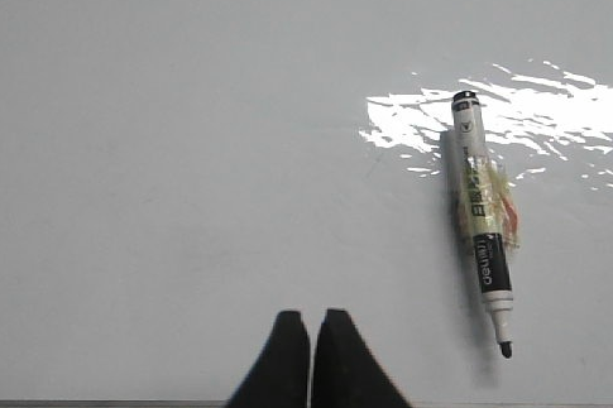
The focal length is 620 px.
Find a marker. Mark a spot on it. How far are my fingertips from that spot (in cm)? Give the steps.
Where the fingertips would meet: at (309, 355), depth ~ 11.6 cm
Marker: at (483, 225), depth ~ 29.8 cm
Forward = object depth - fingertip depth = 29.8 - 11.6 = 18.2 cm
Right of the fingertips ~ 8.2 cm
Down from the fingertips ~ -1.0 cm
Straight-line distance = sqrt(forward**2 + right**2 + down**2) = sqrt(18.2**2 + 8.2**2 + (-1.0)**2) = 20.0 cm
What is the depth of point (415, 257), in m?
0.318
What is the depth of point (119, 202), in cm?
33.1
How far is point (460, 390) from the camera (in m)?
0.293
